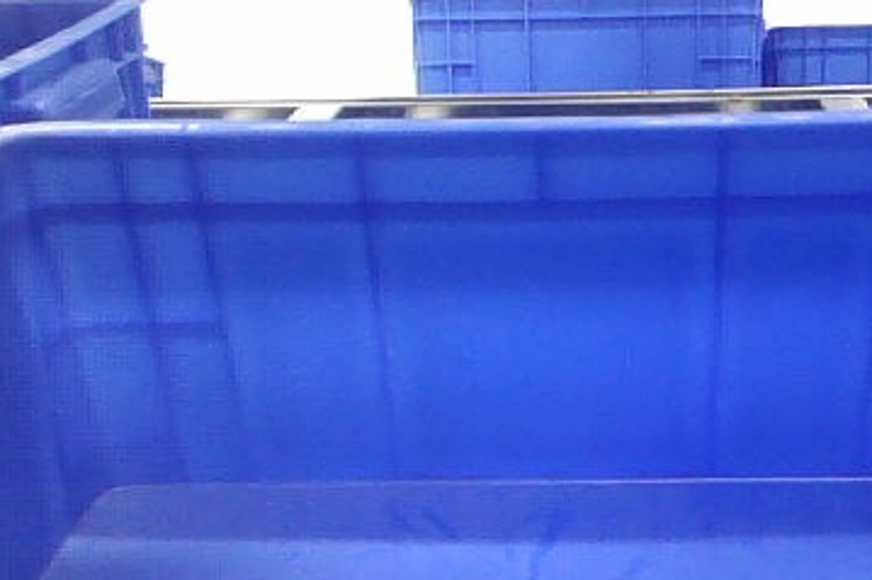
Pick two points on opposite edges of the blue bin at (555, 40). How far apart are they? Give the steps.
True size ≈ 41.8 cm
Edges: (417, 44), (762, 37)
Size in pixels = √((762 − 417)² + (44 − 37)²) = 345 px
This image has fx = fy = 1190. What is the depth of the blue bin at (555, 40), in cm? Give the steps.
Distance = focal length × true size / size in pixels = 1190 × 41.8 / 345 = 144.2 cm
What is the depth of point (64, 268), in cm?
48.0
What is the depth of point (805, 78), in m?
1.782
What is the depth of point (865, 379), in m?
0.501
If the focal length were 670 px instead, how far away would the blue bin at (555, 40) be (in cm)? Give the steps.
Distance = focal length × true size / size in pixels = 670 × 41.8 / 345 = 81.2 cm
